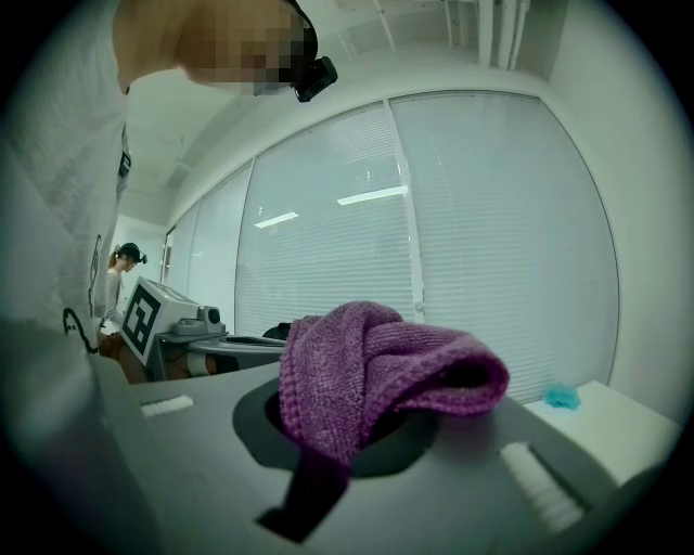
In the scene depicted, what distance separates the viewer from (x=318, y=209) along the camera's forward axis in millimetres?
797

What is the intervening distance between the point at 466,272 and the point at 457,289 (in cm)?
7.5

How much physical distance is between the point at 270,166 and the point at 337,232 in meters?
0.84

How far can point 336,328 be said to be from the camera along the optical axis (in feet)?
0.24

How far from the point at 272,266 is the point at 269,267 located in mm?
28

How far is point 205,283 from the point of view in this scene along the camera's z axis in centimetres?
119.3

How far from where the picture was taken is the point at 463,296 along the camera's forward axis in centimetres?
51.7

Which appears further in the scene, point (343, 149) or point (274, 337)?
point (343, 149)

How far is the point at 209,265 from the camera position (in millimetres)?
1191

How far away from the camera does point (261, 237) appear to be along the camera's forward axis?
939 millimetres

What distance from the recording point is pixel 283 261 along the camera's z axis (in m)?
0.84

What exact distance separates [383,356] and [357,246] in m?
0.65

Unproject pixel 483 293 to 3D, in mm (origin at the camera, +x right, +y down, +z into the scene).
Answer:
(500, 76, 488)

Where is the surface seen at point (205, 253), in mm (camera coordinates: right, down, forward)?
(-1314, -182, 1255)

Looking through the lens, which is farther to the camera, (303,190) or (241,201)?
(241,201)

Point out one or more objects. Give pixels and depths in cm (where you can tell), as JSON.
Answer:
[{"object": "person", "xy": [116, 285]}, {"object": "cloth", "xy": [369, 369], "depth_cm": 6.4}]

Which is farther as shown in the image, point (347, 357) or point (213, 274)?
point (213, 274)

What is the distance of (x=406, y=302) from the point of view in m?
0.59
